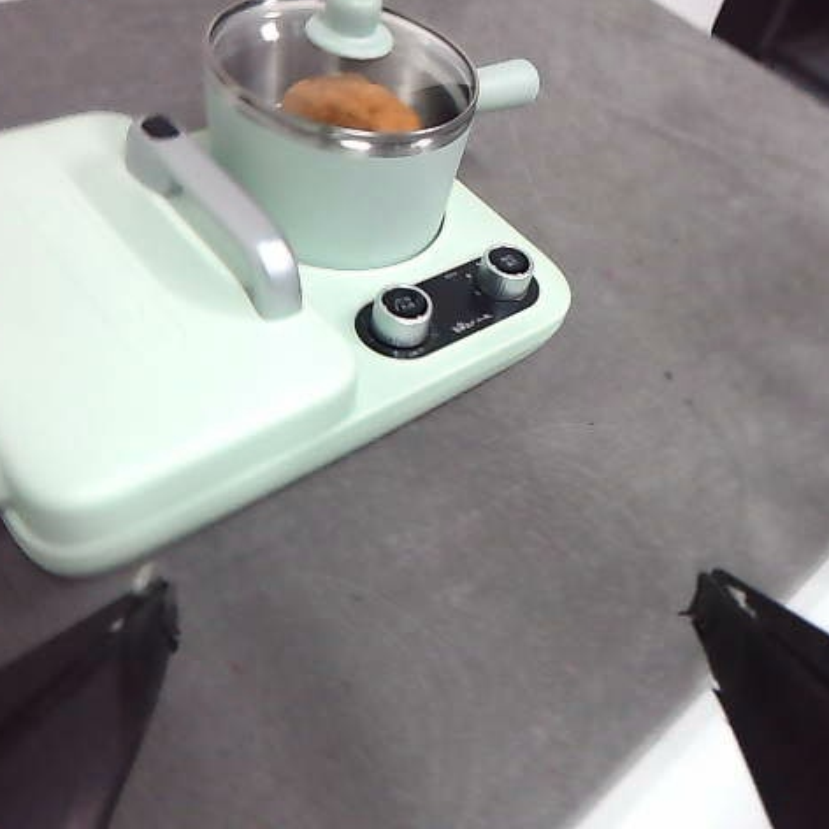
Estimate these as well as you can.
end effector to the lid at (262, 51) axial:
0.421 m
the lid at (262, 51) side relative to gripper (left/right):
left
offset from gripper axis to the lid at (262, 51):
left by 0.107 m, up by 0.103 m
